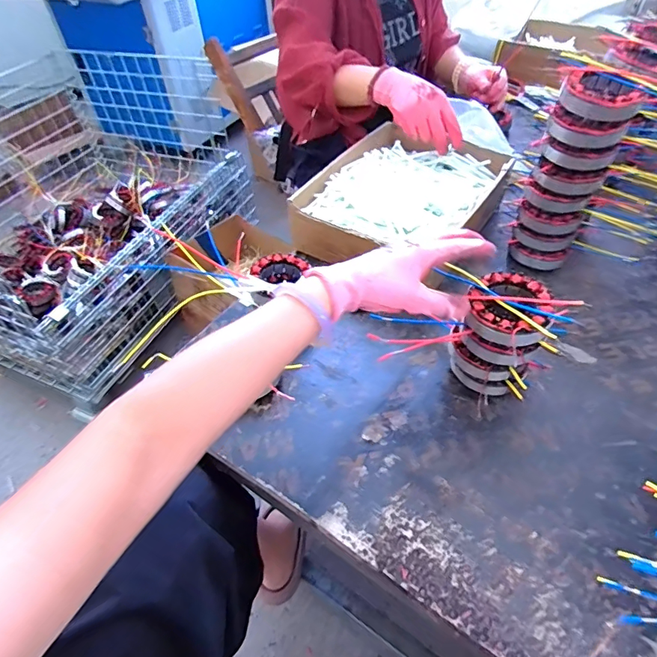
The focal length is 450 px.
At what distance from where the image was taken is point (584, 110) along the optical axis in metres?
0.510

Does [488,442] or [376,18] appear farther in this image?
[376,18]

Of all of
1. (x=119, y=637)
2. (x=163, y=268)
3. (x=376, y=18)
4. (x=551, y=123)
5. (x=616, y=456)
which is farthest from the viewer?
(x=163, y=268)

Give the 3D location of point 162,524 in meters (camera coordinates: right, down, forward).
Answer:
(-0.149, 0.175, 0.401)

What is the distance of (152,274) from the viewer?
115.8 cm

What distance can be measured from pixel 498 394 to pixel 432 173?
0.389m

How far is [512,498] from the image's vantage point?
450 millimetres

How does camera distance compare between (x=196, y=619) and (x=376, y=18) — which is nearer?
(x=196, y=619)

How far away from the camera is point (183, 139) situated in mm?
1496

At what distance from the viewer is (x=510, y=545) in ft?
1.376

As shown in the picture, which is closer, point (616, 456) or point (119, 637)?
point (119, 637)

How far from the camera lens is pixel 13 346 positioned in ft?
3.703

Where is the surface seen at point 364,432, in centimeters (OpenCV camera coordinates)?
(4.0, 11.6, 50.2)

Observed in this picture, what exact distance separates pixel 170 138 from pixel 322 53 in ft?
2.858

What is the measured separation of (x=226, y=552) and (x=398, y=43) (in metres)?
0.996

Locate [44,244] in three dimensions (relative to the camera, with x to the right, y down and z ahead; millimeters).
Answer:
(-872, -258, 1377)

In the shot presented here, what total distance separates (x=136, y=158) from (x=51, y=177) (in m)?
0.332

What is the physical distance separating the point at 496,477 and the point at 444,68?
3.262 feet

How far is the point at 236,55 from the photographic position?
1.164 meters

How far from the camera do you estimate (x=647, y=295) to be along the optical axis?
0.637 meters

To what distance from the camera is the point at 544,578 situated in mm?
400

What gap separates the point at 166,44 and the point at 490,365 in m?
1.785

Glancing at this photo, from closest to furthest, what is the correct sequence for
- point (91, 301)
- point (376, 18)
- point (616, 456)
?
point (616, 456)
point (376, 18)
point (91, 301)
